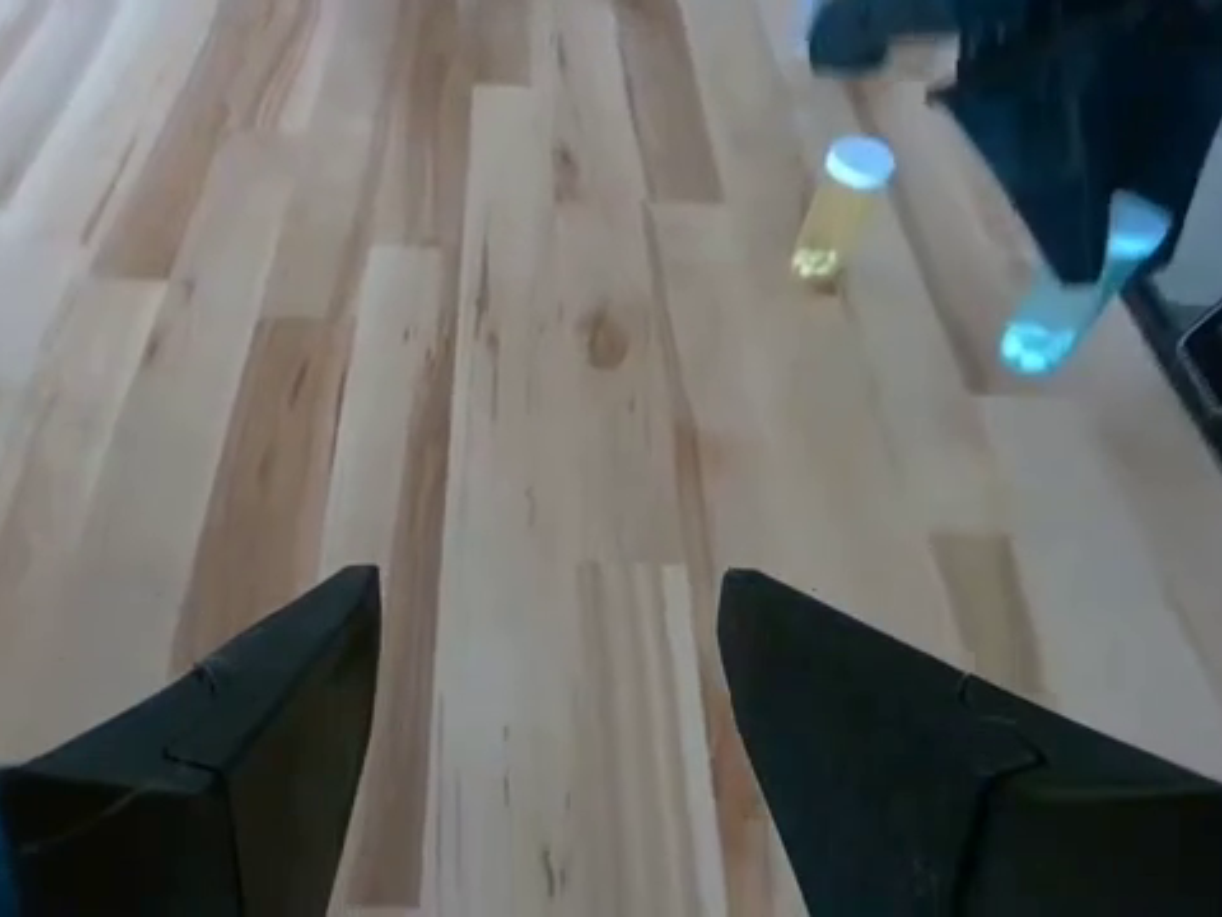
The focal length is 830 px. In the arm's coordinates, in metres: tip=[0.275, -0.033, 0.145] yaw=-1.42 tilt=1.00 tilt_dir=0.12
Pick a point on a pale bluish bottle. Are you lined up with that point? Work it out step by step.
Pale bluish bottle: at (1060, 309)
Spot straight below the gripper: (508, 870)
Gap right in the image ≈ 0.200 m
Gap up in the image ≈ 0.174 m
Image right, in the arm's axes = (cos(yaw), sin(yaw)) = (cos(-1.42), sin(-1.42)) = (0.150, -0.989)
Image up, in the arm's axes = (-sin(yaw), cos(yaw)) = (0.989, 0.150)
Move = gap right * image right + gap up * image up = 0.200 * (0.150, -0.989) + 0.174 * (0.989, 0.150) = (0.202, -0.172) m
Target = tip + move = (0.275, -0.033) + (0.202, -0.172) = (0.477, -0.205) m
Length of the move = sqrt(0.202^2 + (-0.172)^2) = 0.265 m
Lined up (within 0.02 m)? 0.265 >= 0.02, so no
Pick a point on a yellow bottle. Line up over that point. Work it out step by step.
Yellow bottle: at (856, 177)
Spot straight below the gripper: (508, 870)
Gap right in the image ≈ 0.147 m
Gap up in the image ≈ 0.254 m
Image right, in the arm's axes = (cos(yaw), sin(yaw)) = (cos(-1.42), sin(-1.42)) = (0.150, -0.989)
Image up, in the arm's axes = (-sin(yaw), cos(yaw)) = (0.989, 0.150)
Move = gap right * image right + gap up * image up = 0.147 * (0.150, -0.989) + 0.254 * (0.989, 0.150) = (0.273, -0.107) m
Target = tip + move = (0.275, -0.033) + (0.273, -0.107) = (0.548, -0.140) m
Length of the move = sqrt(0.273^2 + (-0.107)^2) = 0.293 m
Lined up before the move (within 0.02 m)? 0.293 >= 0.02, so no
